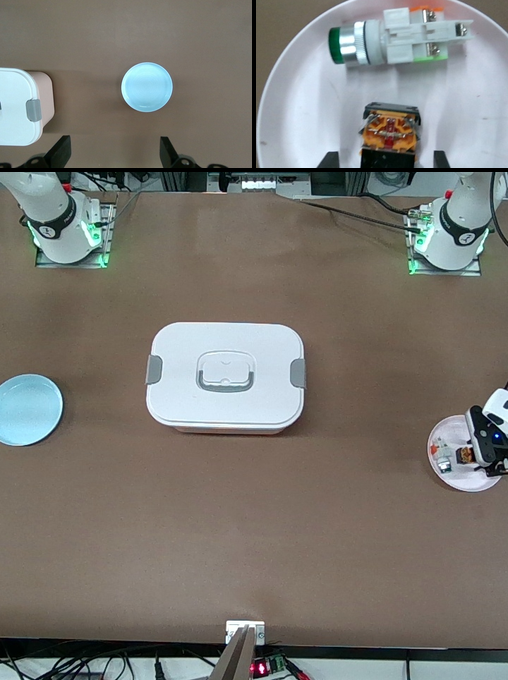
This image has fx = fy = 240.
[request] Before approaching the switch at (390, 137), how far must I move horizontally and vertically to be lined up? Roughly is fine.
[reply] Right by 4 mm / up by 25 mm
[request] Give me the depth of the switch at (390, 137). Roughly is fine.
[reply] Approximately 142 mm
